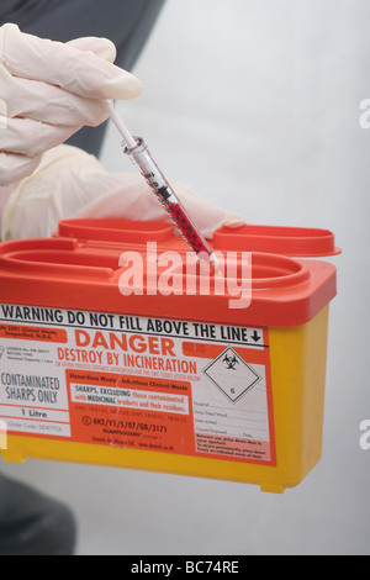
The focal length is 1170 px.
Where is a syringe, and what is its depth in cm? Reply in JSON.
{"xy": [162, 189], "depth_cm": 61.3}
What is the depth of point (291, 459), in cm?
59.0
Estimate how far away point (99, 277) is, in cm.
60.2
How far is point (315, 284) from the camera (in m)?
0.589
